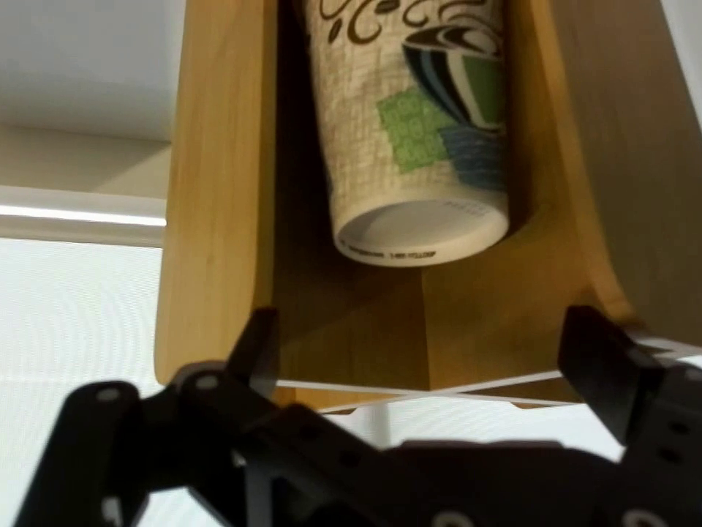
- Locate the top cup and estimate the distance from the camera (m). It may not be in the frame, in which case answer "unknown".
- (x=413, y=145), 0.164 m
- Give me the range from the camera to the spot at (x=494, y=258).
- Roughly 0.211 m.
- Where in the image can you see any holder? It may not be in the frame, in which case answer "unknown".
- (x=216, y=183)
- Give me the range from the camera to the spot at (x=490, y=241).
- Close to 0.193 m.
